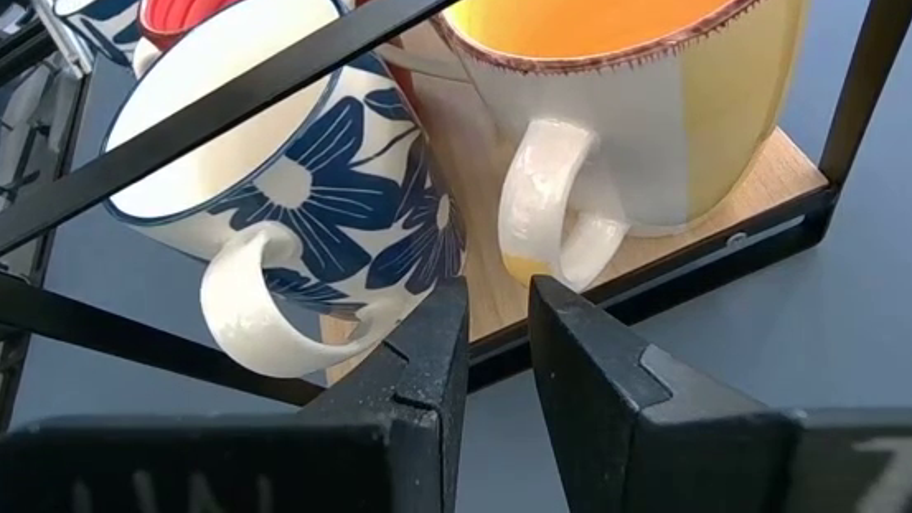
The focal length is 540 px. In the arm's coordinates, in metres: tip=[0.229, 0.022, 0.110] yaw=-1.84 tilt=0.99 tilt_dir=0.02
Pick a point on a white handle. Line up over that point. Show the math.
White handle: pixel (554, 149)
Spot straight below the gripper: (628, 433)
Error right in the image ≈ 0.008 m (measured parallel to the ground, though from here the point appears left of the landing spot)
Error up in the image ≈ 0.053 m
Image right, in the arm's axes = (cos(yaw), sin(yaw)) = (cos(-1.84), sin(-1.84)) = (-0.266, -0.964)
Image up, in the arm's axes = (-sin(yaw), cos(yaw)) = (0.964, -0.266)
Move = error right × image right + error up × image up = 0.008 × (-0.266, -0.964) + 0.053 × (0.964, -0.266) = (0.049, -0.022) m
New position = tip + move = (0.229, 0.022) + (0.049, -0.022) = (0.278, 0.000) m
Length of the move = √(0.049² + (-0.022)²) = 0.054 m
Lined up before moving (within 0.02 m)? 0.054 ≥ 0.02, so no
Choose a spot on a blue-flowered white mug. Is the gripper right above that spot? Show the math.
Blue-flowered white mug: pixel (305, 202)
Spot straight below the gripper: (628, 433)
Error right in the image ≈ -0.055 m
Error up in the image ≈ 0.037 m
Image right, in the arm's axes = (cos(yaw), sin(yaw)) = (cos(-1.84), sin(-1.84)) = (-0.266, -0.964)
Image up, in the arm's axes = (-sin(yaw), cos(yaw)) = (0.964, -0.266)
Move = error right × image right + error up × image up = -0.055 × (-0.266, -0.964) + 0.037 × (0.964, -0.266) = (0.050, 0.043) m
New position = tip + move = (0.229, 0.022) + (0.050, 0.043) = (0.279, 0.065) m
Length of the move = √(0.050² + 0.043²) = 0.066 m
Lined up (within 0.02 m)? 0.066 ≥ 0.02, so no
